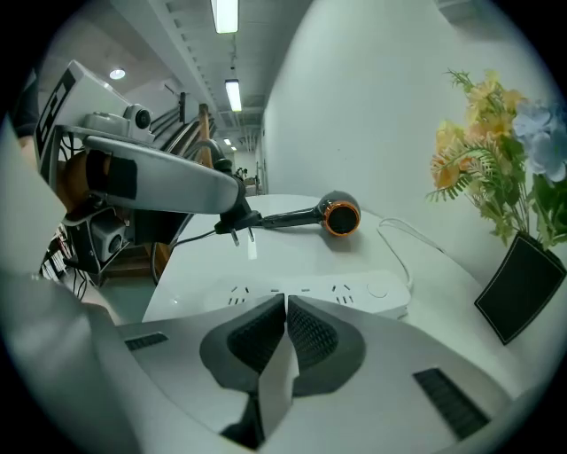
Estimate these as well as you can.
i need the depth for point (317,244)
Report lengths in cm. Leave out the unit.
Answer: 26.8
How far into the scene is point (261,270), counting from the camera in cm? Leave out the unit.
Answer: 21.1
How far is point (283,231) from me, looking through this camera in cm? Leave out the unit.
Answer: 32.0
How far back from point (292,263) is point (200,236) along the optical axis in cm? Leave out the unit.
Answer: 8.7
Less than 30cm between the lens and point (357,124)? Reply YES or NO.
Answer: NO
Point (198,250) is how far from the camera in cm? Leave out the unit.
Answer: 25.9
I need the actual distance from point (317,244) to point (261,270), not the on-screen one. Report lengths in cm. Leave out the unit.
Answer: 12.4
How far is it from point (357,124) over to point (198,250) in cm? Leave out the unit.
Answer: 65.8
